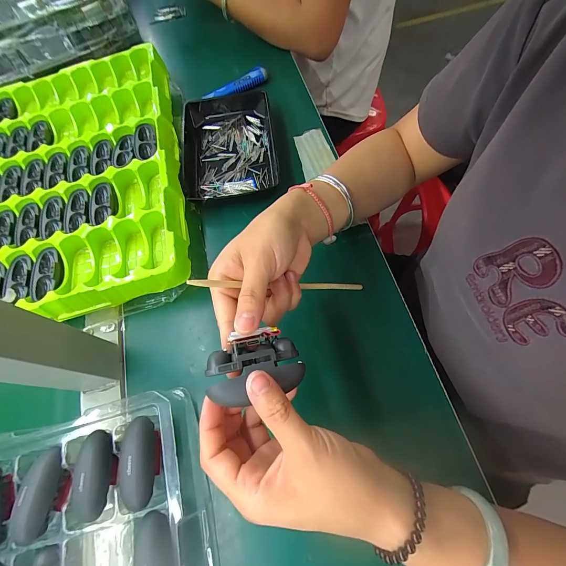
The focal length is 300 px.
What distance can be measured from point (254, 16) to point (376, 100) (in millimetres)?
374

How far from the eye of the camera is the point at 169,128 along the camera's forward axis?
399 mm

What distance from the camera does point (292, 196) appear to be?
0.261 meters

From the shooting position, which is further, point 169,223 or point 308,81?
point 308,81

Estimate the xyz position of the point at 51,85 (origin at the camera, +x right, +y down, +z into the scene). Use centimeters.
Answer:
(-35.6, -30.3, 46.7)

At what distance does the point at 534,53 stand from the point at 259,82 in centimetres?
37.7

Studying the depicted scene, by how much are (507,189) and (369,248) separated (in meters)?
0.156

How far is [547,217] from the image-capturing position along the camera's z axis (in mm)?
191

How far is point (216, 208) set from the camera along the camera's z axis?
0.382 metres

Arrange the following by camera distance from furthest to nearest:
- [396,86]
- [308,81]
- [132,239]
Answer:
[396,86]
[308,81]
[132,239]

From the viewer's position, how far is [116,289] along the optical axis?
0.996ft

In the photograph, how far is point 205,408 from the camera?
19.9 cm

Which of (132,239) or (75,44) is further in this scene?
(75,44)

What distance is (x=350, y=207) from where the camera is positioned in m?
0.301

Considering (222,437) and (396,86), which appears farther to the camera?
(396,86)

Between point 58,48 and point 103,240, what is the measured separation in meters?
0.398

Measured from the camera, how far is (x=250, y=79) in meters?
0.465

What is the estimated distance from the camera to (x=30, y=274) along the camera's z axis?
0.330 m

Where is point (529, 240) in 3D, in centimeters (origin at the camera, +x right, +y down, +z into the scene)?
(16.1, -2.8, 19.9)

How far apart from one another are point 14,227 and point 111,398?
0.795ft

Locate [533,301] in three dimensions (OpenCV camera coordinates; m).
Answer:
(0.156, 0.012, 0.190)

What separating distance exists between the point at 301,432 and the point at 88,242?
1.015ft

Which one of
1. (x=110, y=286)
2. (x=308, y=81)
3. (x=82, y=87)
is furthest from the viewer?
(x=308, y=81)
